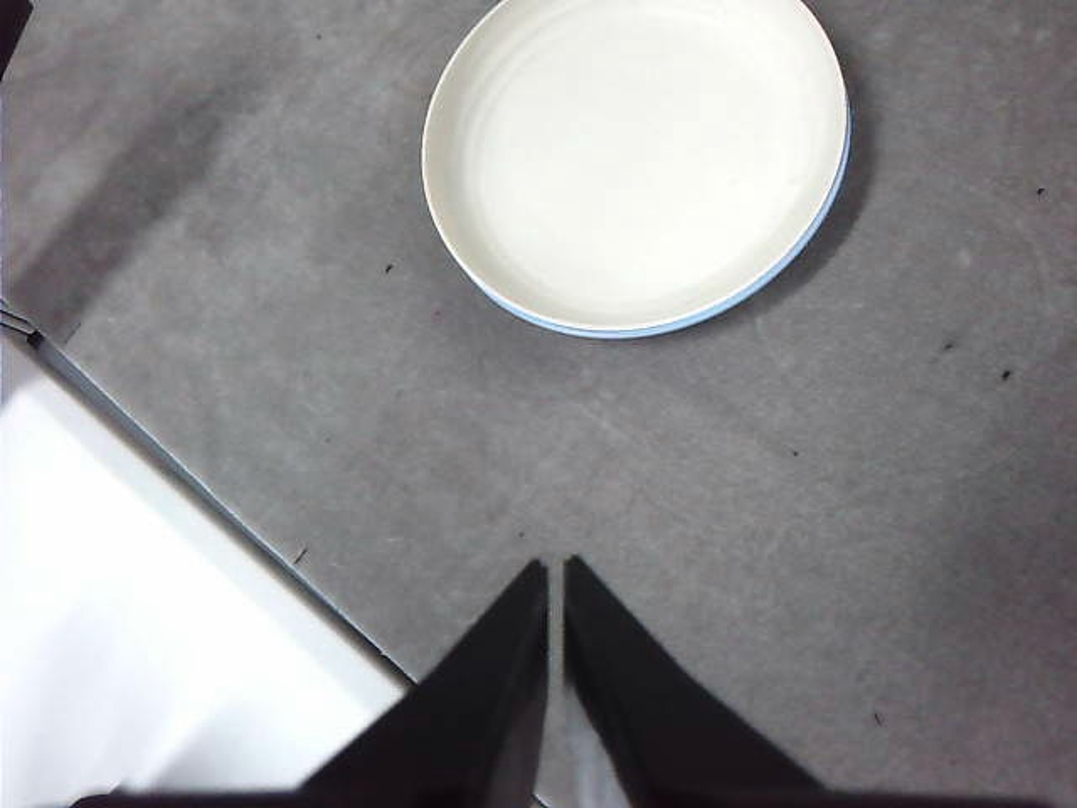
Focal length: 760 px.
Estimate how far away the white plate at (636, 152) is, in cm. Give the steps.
Physical span ≈ 20.6 cm
Edge pixels: (421, 169), (845, 169)
Apparent span = 845 - 421 = 424 px
Distance = focal length * physical span / apparent span = 760 * 20.6 / 424 = 36.9 cm
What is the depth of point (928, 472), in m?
0.311
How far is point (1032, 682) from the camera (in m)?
0.280
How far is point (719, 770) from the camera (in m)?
0.069
